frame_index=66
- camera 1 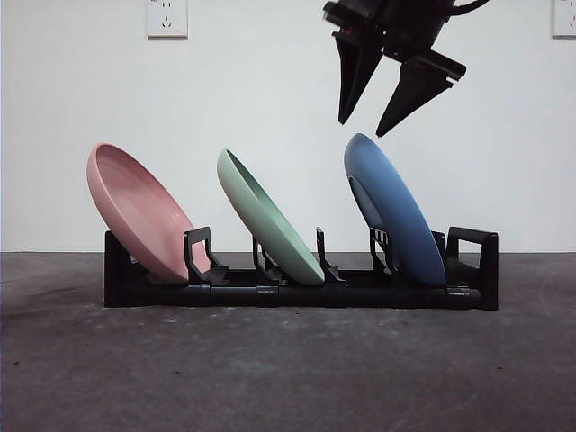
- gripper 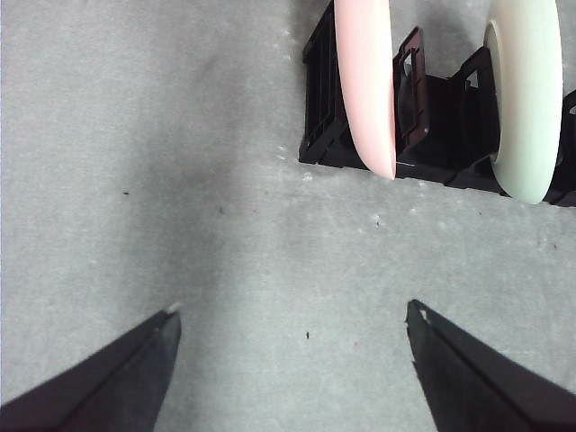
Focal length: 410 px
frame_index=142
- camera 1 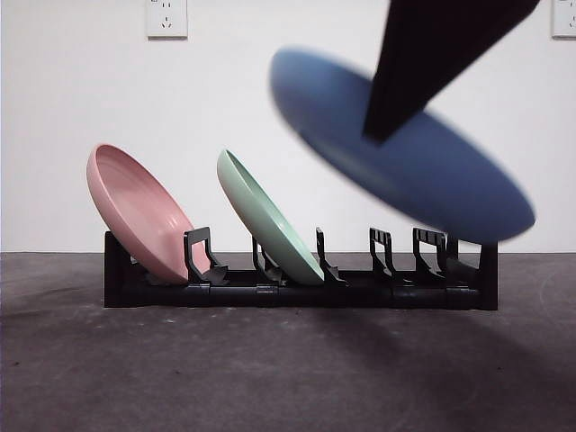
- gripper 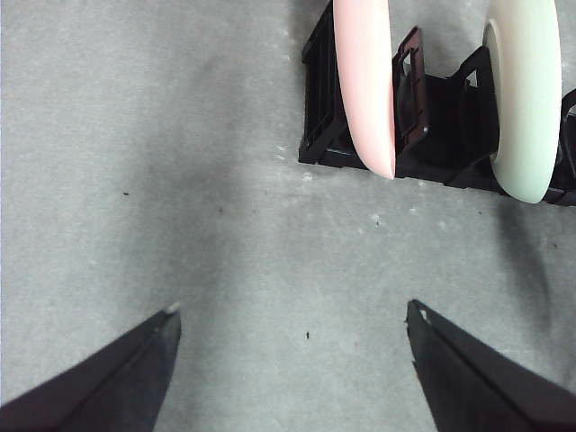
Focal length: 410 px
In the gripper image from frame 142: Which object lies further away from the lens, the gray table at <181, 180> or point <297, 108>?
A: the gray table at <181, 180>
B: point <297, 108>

B: point <297, 108>

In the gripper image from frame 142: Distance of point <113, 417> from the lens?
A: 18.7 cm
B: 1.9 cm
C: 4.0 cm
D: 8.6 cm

D: 8.6 cm

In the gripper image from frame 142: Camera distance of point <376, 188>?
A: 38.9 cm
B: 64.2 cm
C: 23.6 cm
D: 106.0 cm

A: 38.9 cm

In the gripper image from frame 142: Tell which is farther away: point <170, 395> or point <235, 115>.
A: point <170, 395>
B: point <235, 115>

B: point <235, 115>

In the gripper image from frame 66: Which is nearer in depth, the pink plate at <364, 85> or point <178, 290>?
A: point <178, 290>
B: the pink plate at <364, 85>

B: the pink plate at <364, 85>

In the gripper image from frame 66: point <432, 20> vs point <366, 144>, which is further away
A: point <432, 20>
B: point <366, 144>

A: point <432, 20>

